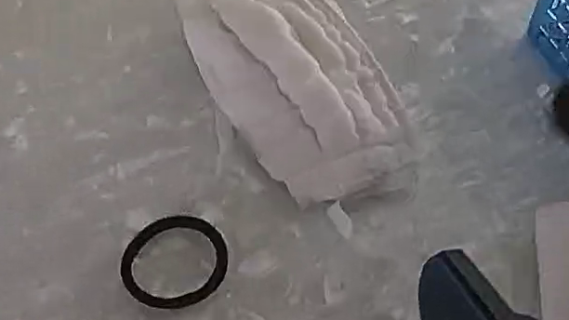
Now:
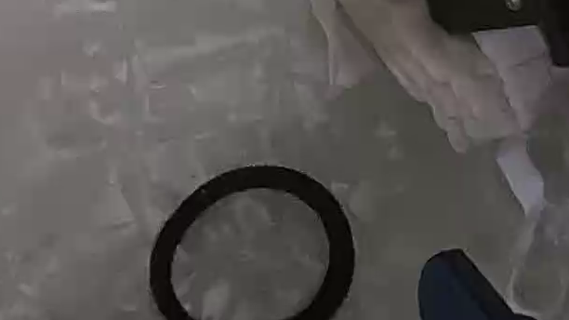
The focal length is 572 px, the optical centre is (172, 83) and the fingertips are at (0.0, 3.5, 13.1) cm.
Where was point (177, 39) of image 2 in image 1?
[140, 152]
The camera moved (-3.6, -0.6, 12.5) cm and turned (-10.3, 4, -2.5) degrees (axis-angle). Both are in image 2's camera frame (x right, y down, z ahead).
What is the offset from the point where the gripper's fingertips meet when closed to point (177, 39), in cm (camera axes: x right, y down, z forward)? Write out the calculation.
In image 1: (140, 152)
Lens distortion: small
With the camera's turn undone = (140, 152) rotated by (10.3, -4, 2.5) degrees = (99, 47)
Parallax in x = 99 - 177 = -78 px
Pixels from centre = 99 - 172 = -73 px
Depth = (focal length · move right - pixels from centre · move ahead) / parallax = (572 · (-3.6) - (-73) · 12.5) / (-78) = (-2059.2 - (-912.5)) / (-78) = -1146.7 / (-78) = 14.7 cm
Right of the camera = (x - centre x) · depth / focal length = (177 - 172) · 14.7 / 572 = 0.1 cm
Down from the camera = (y - centre y) · depth / focal length = (39 - 83) · 14.7 / 572 = -1.1 cm
From the fingertips = (right, down, depth) - fingertips = (0.1, -1.1, 14.7) - (0.0, 3.5, 13.1) = (0.1, -4.6, 1.6) cm
Between the fingers? no
